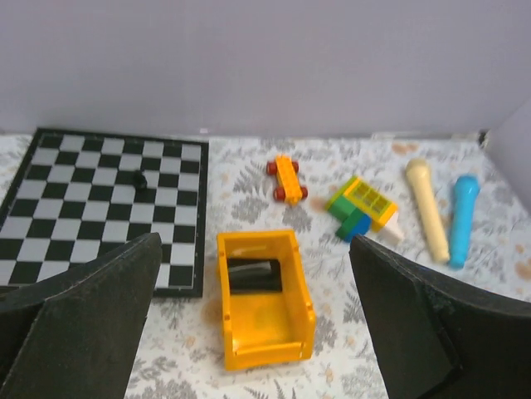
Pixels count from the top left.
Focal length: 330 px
1. Along its longest axis, how long is the yellow bin? Measure in centimeters.
18.2 cm.
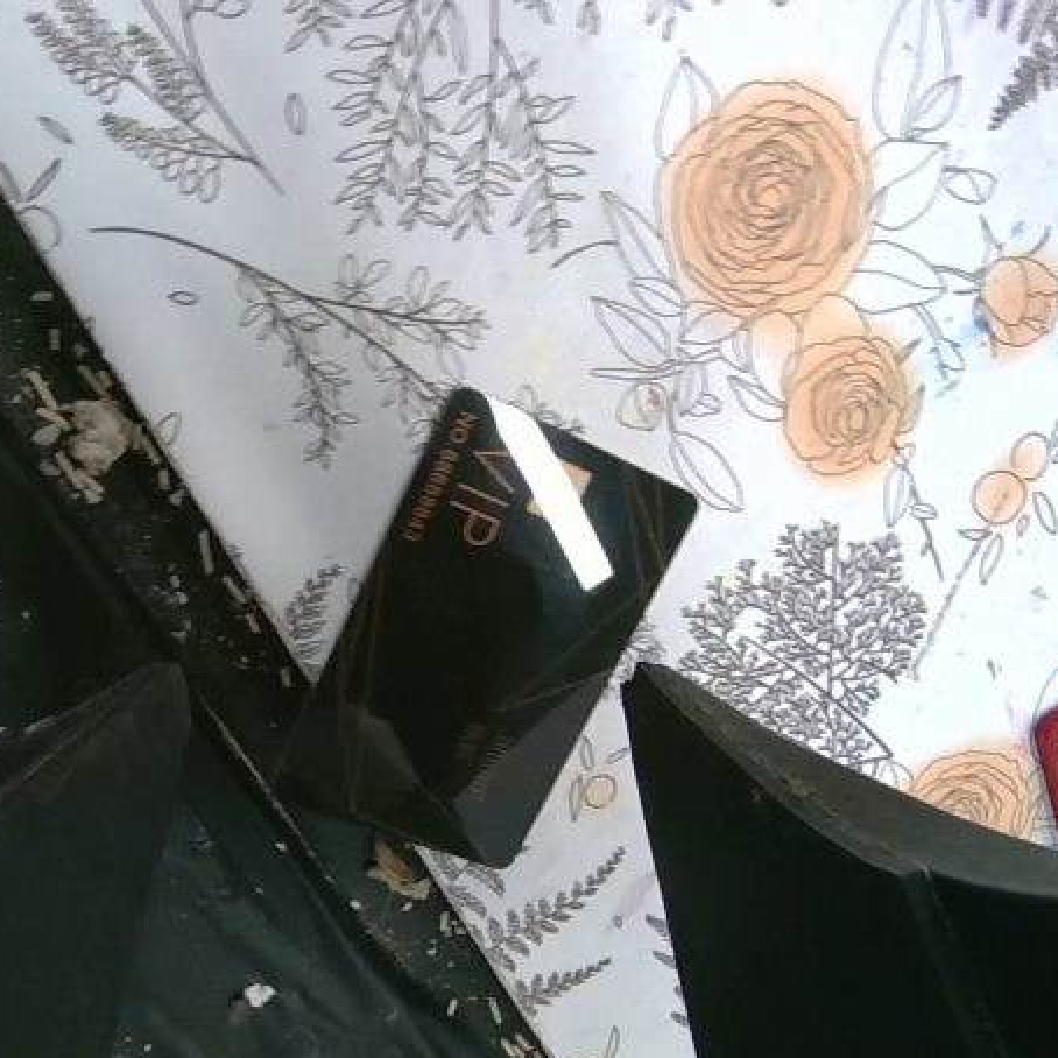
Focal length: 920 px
2. Along its longest axis, how long is the black credit card? Measure in centimeters.
8.5 cm.
